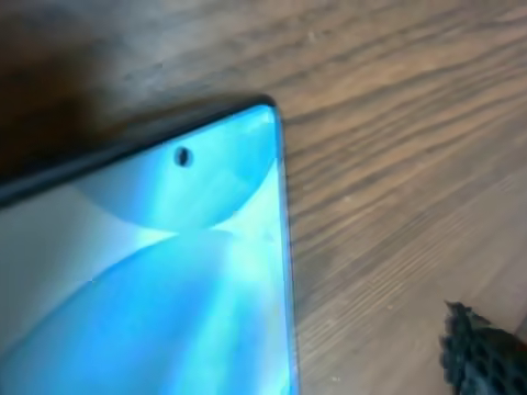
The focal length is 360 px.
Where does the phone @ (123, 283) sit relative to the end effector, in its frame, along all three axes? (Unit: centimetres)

4.0 cm to the left / 2.0 cm up / 0.8 cm back.

